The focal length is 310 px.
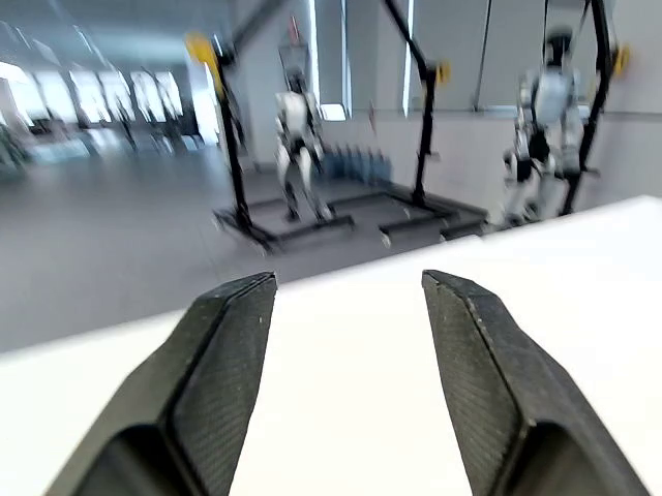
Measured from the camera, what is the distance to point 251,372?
80 millimetres

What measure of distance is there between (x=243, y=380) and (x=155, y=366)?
0.022 metres

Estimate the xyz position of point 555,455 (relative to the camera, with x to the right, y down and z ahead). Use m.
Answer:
(0.035, 0.031, 0.051)

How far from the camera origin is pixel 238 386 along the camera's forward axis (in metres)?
0.071

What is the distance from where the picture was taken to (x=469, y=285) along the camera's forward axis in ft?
0.253

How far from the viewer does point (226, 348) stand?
6.6cm

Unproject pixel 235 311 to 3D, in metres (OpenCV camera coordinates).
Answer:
(-0.024, 0.011, 0.071)

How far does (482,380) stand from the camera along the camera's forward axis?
0.061 metres

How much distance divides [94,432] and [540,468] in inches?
2.89

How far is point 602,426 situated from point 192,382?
7.0cm

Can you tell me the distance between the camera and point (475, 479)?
0.065 metres

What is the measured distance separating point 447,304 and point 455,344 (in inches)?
0.39

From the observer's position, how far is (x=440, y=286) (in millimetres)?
83

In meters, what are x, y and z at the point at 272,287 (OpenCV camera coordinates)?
(-0.021, 0.007, 0.097)

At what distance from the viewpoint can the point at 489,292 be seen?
0.073 m

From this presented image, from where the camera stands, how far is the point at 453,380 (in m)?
0.075
